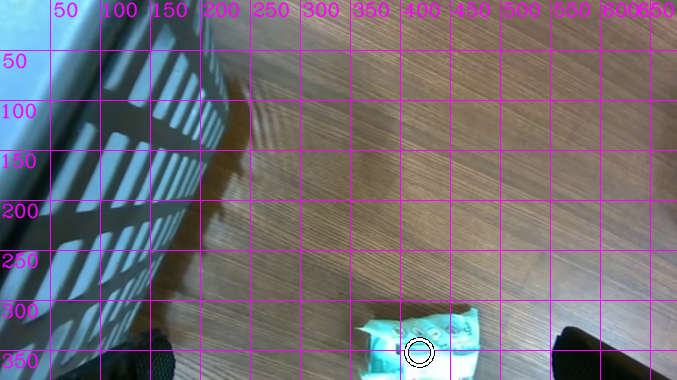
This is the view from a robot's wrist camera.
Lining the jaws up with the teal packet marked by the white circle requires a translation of 45 millimeters right and 168 millimeters down.
